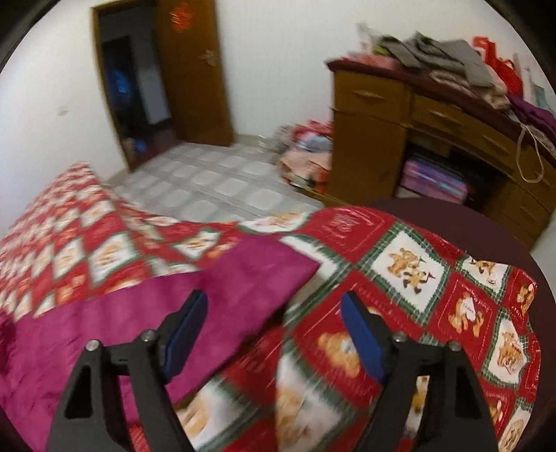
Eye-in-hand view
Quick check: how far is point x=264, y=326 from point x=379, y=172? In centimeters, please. approx. 82.3 cm
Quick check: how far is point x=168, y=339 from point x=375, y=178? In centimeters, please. approx. 90.7 cm
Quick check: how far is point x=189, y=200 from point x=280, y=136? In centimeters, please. approx. 78.9 cm
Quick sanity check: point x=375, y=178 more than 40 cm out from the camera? yes
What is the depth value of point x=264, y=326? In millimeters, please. approx. 151 mm
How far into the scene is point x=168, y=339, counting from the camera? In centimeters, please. approx. 6.8 cm
